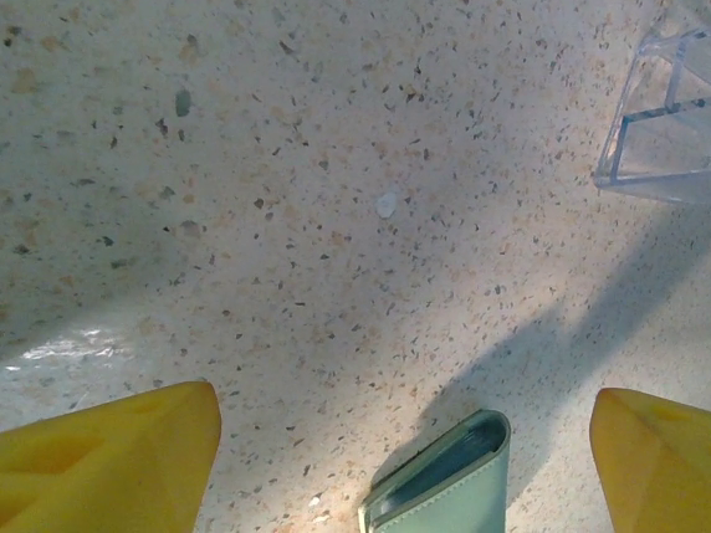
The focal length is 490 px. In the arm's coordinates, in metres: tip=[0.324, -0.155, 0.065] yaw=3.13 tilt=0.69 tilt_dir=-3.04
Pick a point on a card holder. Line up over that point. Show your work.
Card holder: pixel (454, 483)
Going straight down, the gripper lands at: (277, 297)
Error right in the image ≈ 0.061 m
Error up in the image ≈ -0.105 m
Image right, in the arm's axes = (cos(yaw), sin(yaw)) = (cos(3.13), sin(3.13)) = (-1.000, 0.012)
Image up, in the arm's axes = (-sin(yaw), cos(yaw)) = (-0.012, -1.000)
Move = error right × image right + error up × image up = 0.061 × (-1.000, 0.012) + (-0.105) × (-0.012, -1.000) = (-0.060, 0.106) m
Target = tip + move = (0.324, -0.155) + (-0.060, 0.106) = (0.264, -0.049) m
Distance to move = √((-0.060)² + 0.106²) = 0.122 m
Lined up before the move (within 0.02 m)? 0.122 ≥ 0.02, so no
